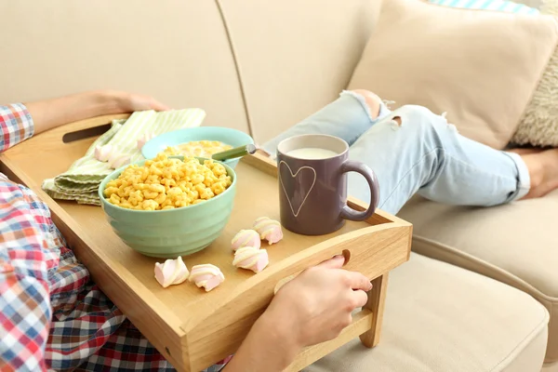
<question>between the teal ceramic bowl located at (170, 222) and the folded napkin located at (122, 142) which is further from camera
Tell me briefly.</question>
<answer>The folded napkin is further.</answer>
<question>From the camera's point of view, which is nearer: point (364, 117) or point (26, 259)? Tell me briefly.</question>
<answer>I'd say point (26, 259).</answer>
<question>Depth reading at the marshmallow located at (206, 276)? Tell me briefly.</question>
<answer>Looks like 32.3 in.</answer>
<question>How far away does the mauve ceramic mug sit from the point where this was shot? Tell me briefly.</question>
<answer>Maybe 34.5 in.</answer>
